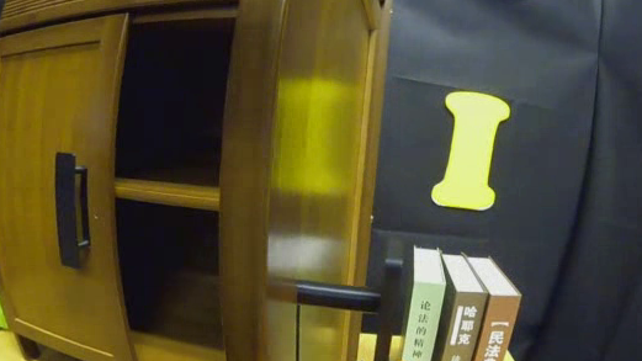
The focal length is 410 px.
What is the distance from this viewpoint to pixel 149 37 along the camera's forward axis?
438mm

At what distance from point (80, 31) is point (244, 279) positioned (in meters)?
0.44

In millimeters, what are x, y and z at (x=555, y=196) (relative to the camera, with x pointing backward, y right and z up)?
(-884, 598, -46)

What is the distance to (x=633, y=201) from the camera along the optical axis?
2.260 ft

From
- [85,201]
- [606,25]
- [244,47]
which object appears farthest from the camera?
[606,25]

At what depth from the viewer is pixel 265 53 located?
0.409 ft

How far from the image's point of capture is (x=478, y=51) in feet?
2.77

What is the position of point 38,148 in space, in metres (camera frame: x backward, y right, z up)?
(-0.414, -0.367, 0.048)

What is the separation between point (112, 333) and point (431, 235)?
0.75m

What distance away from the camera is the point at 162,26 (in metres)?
0.40

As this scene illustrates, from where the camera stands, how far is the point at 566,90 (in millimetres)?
834

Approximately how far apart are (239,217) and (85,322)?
0.48 meters

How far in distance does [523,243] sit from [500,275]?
507 millimetres

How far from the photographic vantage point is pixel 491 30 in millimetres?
832

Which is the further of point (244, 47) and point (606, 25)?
point (606, 25)

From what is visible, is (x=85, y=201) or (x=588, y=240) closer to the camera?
(x=85, y=201)

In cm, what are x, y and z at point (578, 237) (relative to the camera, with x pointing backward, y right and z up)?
(-86.3, 66.8, -16.9)

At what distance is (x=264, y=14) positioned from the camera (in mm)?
124

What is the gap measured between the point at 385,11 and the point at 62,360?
0.80m

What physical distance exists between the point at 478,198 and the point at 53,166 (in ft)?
2.88

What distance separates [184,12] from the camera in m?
0.37

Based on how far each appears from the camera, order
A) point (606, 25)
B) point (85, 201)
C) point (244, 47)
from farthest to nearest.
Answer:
point (606, 25) > point (85, 201) > point (244, 47)

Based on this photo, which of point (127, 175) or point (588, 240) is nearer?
point (127, 175)
